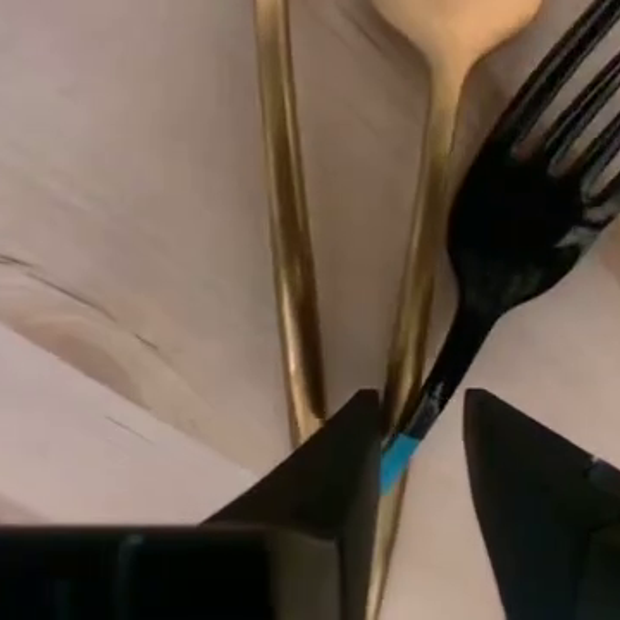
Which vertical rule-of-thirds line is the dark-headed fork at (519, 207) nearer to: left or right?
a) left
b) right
b
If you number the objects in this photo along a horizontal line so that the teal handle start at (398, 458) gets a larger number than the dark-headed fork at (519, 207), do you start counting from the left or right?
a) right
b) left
a
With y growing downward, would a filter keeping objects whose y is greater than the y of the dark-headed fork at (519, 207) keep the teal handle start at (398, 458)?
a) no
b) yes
b
